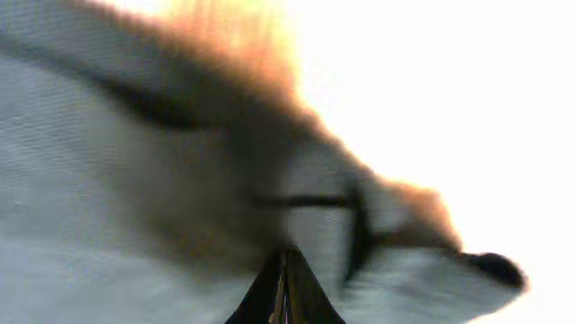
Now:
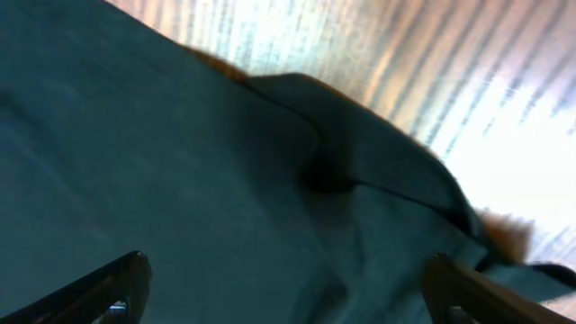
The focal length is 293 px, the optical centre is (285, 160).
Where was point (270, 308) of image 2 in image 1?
out of view
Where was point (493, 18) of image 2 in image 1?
out of view
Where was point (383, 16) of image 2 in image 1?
out of view
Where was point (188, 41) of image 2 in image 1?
out of view
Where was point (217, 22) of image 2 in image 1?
out of view
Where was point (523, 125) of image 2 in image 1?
out of view
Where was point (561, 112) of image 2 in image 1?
out of view
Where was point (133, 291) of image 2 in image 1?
on the gripper
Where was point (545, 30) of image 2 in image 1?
out of view
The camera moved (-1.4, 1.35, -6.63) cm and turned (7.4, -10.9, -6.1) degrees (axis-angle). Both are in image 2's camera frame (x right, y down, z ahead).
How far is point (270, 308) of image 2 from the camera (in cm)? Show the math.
Match in image 1: out of view, so can't triangulate
Depth ~ 19.7 cm
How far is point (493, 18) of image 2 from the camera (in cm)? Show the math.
Match in image 1: out of view, so can't triangulate
Depth ~ 11.0 cm
